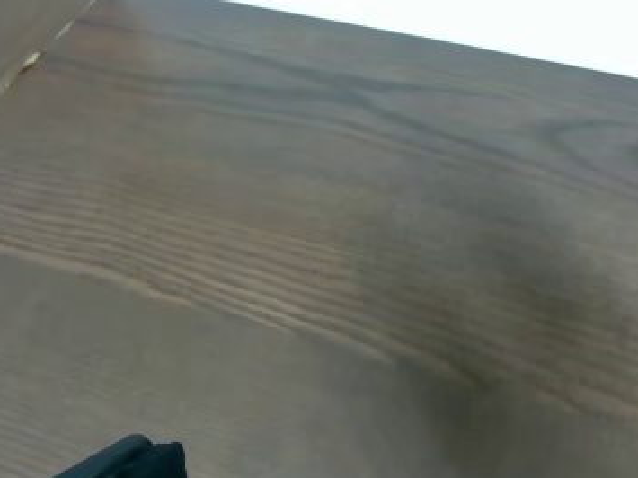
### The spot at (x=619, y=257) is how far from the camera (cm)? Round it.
Its depth is about 43 centimeters.

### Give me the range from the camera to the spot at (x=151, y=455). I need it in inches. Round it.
Roughly 4 inches.

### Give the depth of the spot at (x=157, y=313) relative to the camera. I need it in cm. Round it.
Looks like 47 centimeters.

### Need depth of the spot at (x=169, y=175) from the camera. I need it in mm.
553 millimeters.

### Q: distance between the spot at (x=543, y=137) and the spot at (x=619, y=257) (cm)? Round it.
Close to 14 centimeters.

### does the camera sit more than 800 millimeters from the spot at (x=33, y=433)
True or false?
false

